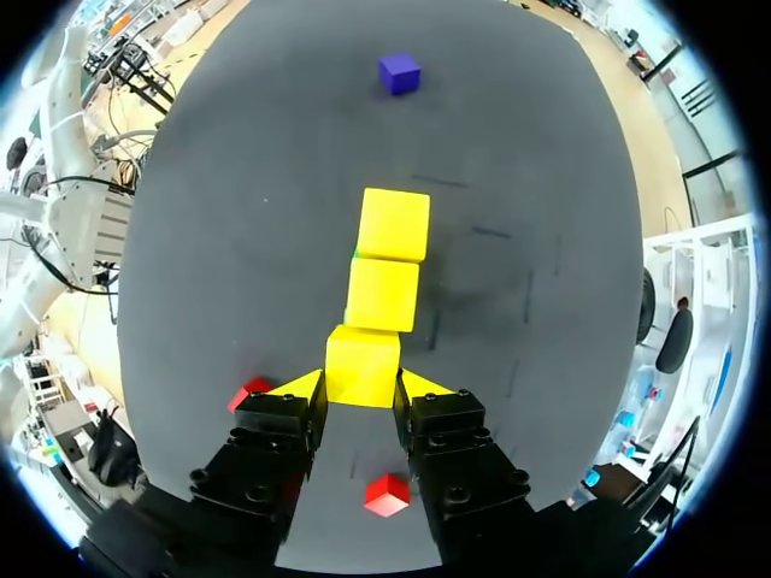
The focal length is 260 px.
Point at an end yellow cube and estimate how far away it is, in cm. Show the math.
Position in the image: (363, 355)
Opposite edges: (325, 362), (397, 371)
Size in the image = √((397 − 325)² + (371 − 362)²) = 73 px
Physical size ≈ 3.0 cm
Distance = focal length × physical size ÷ size in the image = 260 × 3.0 ÷ 73 = 10.7 cm
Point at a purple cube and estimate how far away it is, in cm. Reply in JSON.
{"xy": [400, 71], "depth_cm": 17.2}
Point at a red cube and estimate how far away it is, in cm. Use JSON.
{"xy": [389, 496], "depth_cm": 16.3}
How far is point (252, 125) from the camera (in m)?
0.207
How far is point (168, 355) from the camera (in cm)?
20.7
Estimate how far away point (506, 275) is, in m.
0.193
